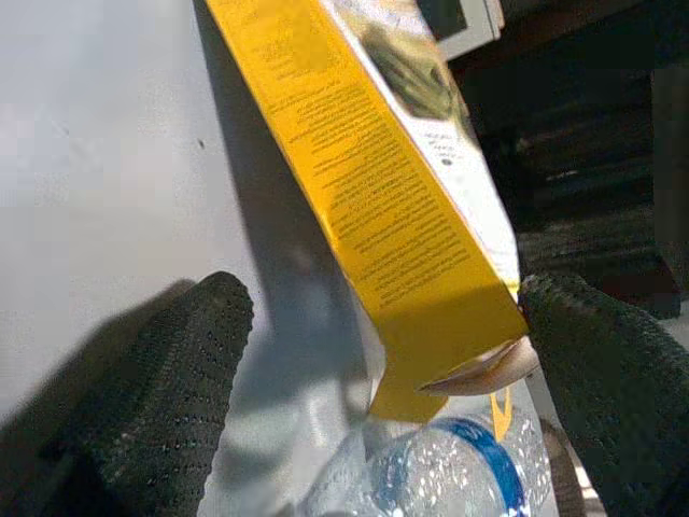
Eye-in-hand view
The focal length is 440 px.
(1) In this picture, how far from the camera is point x=109, y=31? No need to be exact.
Solution: about 11cm
(2) Give me the depth of point x=373, y=214. No need to be exact.
Solution: about 12cm
(3) the depth at point x=231, y=329? No need to be exact.
Solution: about 9cm
(4) Which sits closer to the camera, point x=39, y=281 or point x=417, y=418, in this frame?
Solution: point x=39, y=281
(5) What is the distance between point x=373, y=214 and point x=417, y=418, measured point to point? No need to be exact.
Solution: about 6cm
(6) Say the depth of point x=138, y=159. No need to be exact.
Solution: about 11cm
